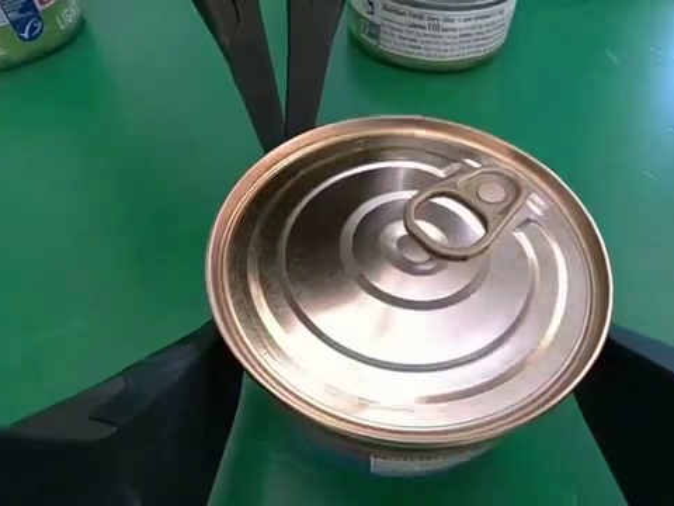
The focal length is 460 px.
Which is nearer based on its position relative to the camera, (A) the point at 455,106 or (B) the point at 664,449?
(B) the point at 664,449

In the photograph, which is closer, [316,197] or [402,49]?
[316,197]

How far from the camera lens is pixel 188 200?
165mm

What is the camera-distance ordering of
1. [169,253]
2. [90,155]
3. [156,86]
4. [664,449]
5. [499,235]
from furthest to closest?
[156,86]
[90,155]
[169,253]
[499,235]
[664,449]

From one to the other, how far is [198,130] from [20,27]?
0.095 metres

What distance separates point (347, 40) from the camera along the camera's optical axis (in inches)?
9.26

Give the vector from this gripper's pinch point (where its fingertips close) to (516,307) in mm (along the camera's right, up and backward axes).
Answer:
(15, 8, 25)

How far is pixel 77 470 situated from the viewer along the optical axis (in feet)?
0.179

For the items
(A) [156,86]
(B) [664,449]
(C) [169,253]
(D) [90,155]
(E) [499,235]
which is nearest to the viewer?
(B) [664,449]

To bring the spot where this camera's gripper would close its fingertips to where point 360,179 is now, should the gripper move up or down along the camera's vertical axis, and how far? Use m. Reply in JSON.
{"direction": "up", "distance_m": 0.035}

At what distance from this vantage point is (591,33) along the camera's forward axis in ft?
0.798

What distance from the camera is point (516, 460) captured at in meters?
0.109

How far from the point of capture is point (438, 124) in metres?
0.109

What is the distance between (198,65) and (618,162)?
0.192 metres

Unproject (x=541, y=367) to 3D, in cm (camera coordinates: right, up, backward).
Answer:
(3.6, -2.0, -7.7)

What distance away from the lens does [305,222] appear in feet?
0.312

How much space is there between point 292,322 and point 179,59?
7.41 inches

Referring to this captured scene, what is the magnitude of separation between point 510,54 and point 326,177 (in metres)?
0.179

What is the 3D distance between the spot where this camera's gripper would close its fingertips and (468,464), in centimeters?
3.6

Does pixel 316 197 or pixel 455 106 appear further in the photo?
pixel 455 106

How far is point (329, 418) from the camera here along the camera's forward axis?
72 mm

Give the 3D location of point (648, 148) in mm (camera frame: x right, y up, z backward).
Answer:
(132, 44, -183)

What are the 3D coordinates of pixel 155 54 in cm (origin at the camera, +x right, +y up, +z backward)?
(-8.8, 9.7, -22.6)

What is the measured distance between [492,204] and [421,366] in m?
0.040

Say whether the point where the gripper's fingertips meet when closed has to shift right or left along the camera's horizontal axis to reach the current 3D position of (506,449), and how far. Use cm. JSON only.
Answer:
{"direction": "right", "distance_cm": 2.4}

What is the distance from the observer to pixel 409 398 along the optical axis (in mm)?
75

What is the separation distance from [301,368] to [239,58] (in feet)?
0.250
